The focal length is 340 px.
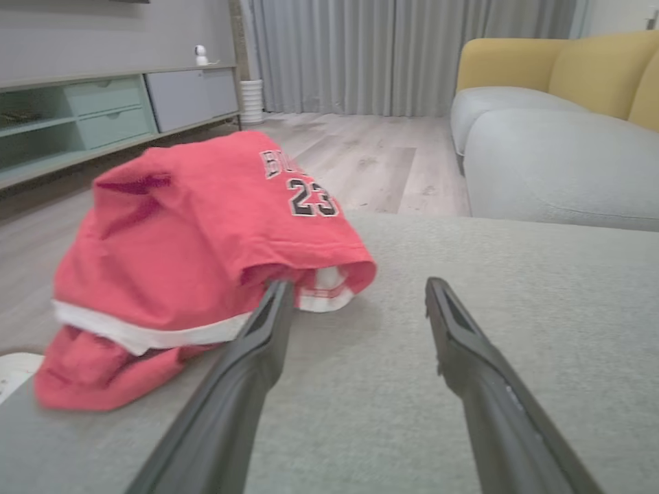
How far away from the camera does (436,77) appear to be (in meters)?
3.217

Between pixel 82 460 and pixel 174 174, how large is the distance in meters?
0.169

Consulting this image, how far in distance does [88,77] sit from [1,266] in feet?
3.164

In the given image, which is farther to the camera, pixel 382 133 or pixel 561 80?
pixel 382 133

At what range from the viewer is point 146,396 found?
205mm

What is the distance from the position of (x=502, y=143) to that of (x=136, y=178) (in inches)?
36.98

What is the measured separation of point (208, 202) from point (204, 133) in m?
2.826

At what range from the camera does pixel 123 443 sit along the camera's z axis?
7.10 inches

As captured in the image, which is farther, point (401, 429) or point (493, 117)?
point (493, 117)

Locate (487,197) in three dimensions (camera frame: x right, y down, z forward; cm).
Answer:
(40.4, -12.8, 83.5)

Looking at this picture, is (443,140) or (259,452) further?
(443,140)

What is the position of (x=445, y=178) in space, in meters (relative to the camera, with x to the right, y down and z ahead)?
(0.588, -0.351, 1.676)

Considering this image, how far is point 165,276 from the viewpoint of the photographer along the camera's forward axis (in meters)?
0.212

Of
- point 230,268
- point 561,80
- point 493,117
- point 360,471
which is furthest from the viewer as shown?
point 561,80

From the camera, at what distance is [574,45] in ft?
6.168

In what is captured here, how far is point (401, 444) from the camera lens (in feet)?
0.526

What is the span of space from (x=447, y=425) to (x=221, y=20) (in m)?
3.585

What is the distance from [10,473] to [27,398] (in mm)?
57

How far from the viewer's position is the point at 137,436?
18.3 centimetres

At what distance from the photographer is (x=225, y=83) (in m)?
2.586

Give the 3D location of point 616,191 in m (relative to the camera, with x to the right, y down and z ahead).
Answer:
(0.476, -0.093, 0.513)

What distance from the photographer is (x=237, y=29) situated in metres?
2.890

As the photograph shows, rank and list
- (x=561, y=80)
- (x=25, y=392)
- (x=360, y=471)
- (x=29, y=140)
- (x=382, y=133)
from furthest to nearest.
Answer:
1. (x=382, y=133)
2. (x=561, y=80)
3. (x=29, y=140)
4. (x=25, y=392)
5. (x=360, y=471)
